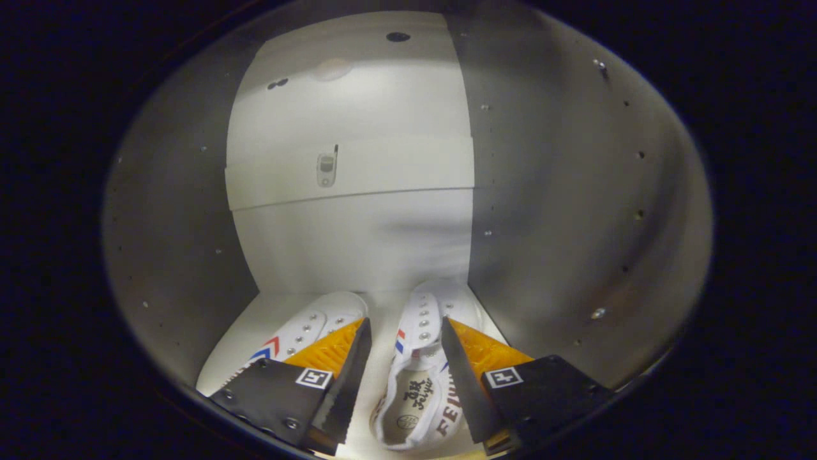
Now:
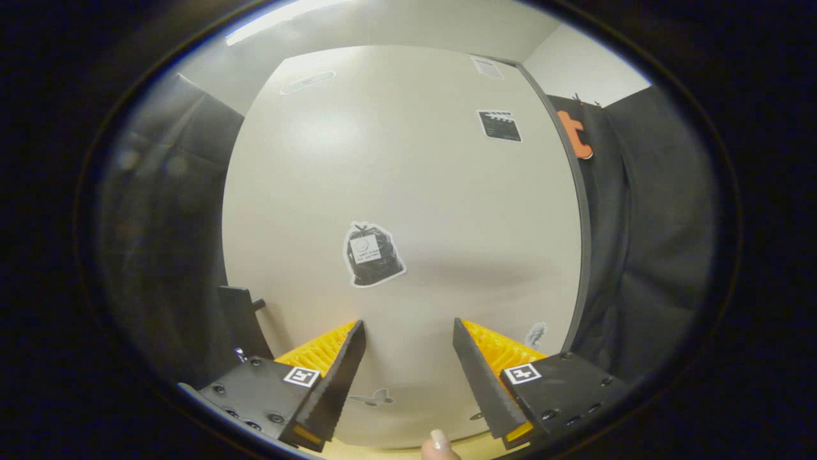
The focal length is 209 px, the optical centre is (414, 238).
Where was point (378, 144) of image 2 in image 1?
out of view
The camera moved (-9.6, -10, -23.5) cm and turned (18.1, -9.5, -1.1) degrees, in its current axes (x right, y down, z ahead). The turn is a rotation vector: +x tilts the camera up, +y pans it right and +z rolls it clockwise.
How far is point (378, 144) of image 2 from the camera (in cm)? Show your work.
Same point in image 1: out of view, so can't triangulate
Estimated depth: about 16.0 cm
